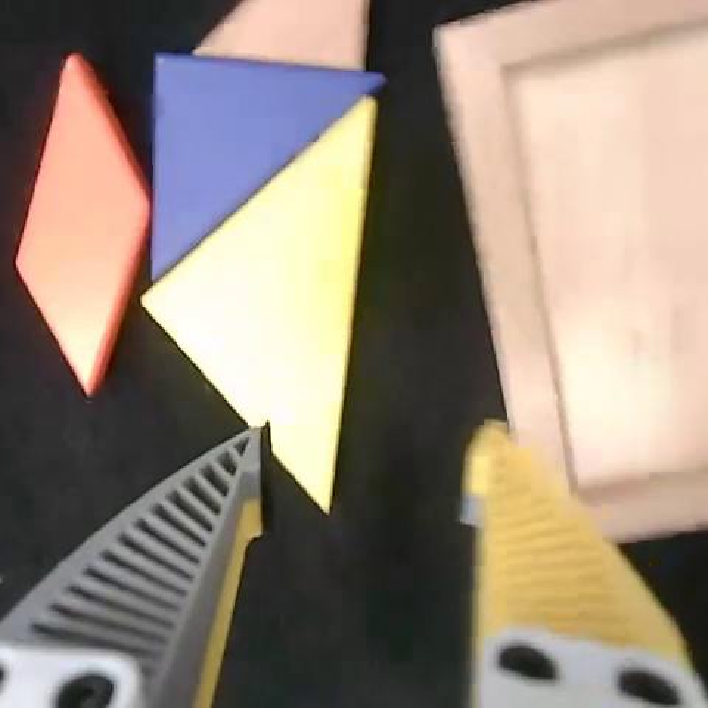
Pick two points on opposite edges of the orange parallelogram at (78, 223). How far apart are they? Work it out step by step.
Actual size: about 2.6 cm
Edges: (28, 211), (144, 239)
Size in the image = sqrt((144 - 28)^2 + (239 - 211)^2) = 119 px
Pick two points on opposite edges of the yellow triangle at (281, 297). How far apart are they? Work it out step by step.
Actual size: about 4.6 cm
Edges: (155, 283), (353, 305)
Size in the image = sqrt((353 - 155)^2 + (305 - 283)^2) = 199 px
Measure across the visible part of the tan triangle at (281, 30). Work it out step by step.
Actual size: about 3.0 cm
Edges: (215, 26), (364, 35)
Size in the image = sqrt((364 - 215)^2 + (35 - 26)^2) = 149 px
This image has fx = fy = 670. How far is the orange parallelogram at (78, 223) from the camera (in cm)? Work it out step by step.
Depth = focal length * actual size / size in the image = 670 * 2.6 / 119 = 14.6 cm
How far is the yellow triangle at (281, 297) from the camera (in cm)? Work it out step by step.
Depth = focal length * actual size / size in the image = 670 * 4.6 / 199 = 15.5 cm
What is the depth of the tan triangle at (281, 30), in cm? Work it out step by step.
Depth = focal length * actual size / size in the image = 670 * 3.0 / 149 = 13.5 cm
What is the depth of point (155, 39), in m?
0.145
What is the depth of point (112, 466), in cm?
17.4
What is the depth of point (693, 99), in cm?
14.0
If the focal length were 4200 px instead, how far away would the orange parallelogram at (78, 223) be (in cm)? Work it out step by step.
Depth = focal length * actual size / size in the image = 4200 * 2.6 / 119 = 91.8 cm
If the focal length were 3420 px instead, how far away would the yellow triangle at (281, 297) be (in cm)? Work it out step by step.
Depth = focal length * actual size / size in the image = 3420 * 4.6 / 199 = 79.1 cm
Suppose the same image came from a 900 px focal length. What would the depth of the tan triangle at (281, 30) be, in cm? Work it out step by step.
Depth = focal length * actual size / size in the image = 900 * 3.0 / 149 = 18.1 cm
